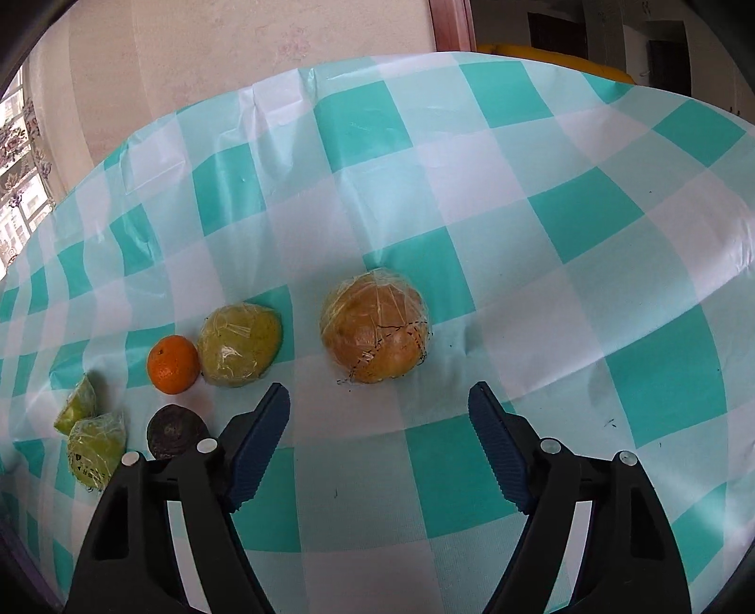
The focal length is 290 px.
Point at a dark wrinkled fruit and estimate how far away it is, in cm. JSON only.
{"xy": [176, 432], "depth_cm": 11.8}
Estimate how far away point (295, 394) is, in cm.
15.6
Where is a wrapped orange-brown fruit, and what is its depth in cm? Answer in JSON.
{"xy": [375, 326], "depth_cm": 13.9}
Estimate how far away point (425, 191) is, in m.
0.170
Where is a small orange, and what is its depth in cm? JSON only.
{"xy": [172, 365], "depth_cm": 15.0}
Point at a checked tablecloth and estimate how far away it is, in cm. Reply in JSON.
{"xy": [543, 199], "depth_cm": 15.0}
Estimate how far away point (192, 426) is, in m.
0.125
